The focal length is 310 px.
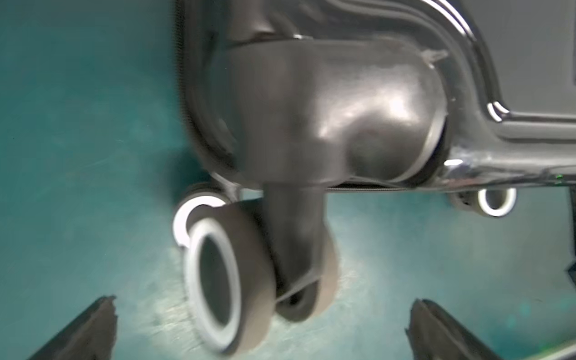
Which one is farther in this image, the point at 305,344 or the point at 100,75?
the point at 305,344

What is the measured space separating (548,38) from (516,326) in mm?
455

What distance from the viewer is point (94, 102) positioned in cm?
25.0

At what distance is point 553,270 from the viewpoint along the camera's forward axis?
18.87 inches

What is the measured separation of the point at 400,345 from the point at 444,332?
1.152ft

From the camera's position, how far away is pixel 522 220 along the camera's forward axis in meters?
0.45

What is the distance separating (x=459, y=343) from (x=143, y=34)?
0.964ft

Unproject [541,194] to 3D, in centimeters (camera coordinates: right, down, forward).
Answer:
(34.9, 1.6, 45.5)

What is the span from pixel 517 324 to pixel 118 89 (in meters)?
0.57

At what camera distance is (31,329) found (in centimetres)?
25.4

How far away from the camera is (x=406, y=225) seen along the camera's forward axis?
38.1cm

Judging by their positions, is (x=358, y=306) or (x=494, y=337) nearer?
(x=358, y=306)

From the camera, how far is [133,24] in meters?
0.25

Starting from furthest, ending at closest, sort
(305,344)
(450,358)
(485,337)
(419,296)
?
1. (485,337)
2. (419,296)
3. (305,344)
4. (450,358)

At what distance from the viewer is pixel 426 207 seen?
1.271ft

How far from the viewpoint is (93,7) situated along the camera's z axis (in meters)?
0.24

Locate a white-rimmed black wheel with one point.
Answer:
(225, 284)

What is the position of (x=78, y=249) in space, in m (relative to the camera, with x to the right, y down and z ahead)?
(-0.183, 0.056, 0.260)
